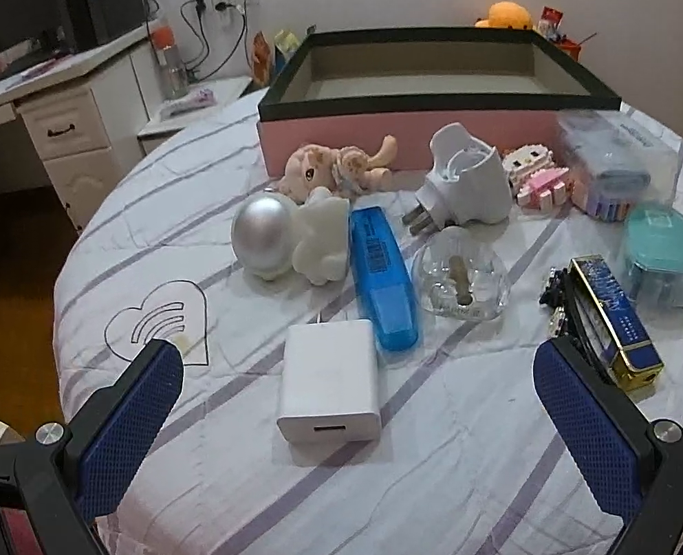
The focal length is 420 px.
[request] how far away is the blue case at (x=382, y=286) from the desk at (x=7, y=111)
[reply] 133.1 cm
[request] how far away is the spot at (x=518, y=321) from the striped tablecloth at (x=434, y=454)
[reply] 8.0 cm
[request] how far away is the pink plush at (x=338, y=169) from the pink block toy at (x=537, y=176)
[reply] 13.1 cm
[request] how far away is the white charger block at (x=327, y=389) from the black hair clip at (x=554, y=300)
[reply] 12.1 cm
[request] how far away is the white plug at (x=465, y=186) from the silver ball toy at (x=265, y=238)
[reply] 11.5 cm
